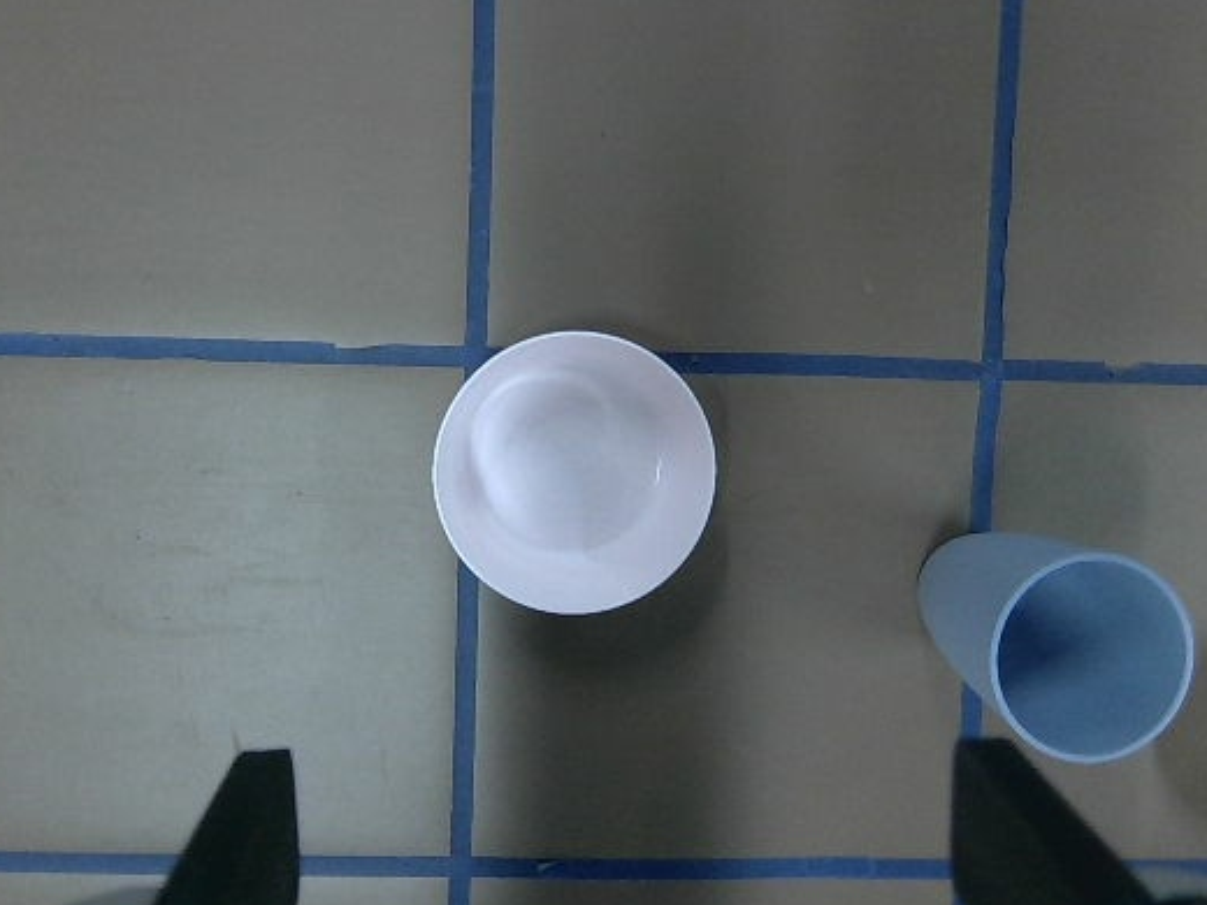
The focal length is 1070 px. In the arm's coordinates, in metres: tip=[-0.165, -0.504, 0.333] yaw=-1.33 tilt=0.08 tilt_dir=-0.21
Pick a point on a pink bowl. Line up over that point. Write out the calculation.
Pink bowl: pixel (576, 472)
Where the gripper would land: (537, 479)
Offset right in the picture: about 0.018 m
Offset up in the picture: about 0.003 m
Picture right, in the arm's axes = (cos(yaw), sin(yaw)) = (cos(-1.33), sin(-1.33)) = (0.238, -0.971)
Picture up, in the arm's axes = (-sin(yaw), cos(yaw)) = (0.971, 0.238)
Move = offset right * picture right + offset up * picture up = 0.018 * (0.238, -0.971) + 0.003 * (0.971, 0.238) = (0.007, -0.017) m
Target = tip + move = (-0.165, -0.504) + (0.007, -0.017) = (-0.158, -0.521) m
Distance to move = sqrt(0.007^2 + (-0.017)^2) = 0.018 m
Lined up before the move (within 0.02 m)? 0.018 < 0.02, so yes
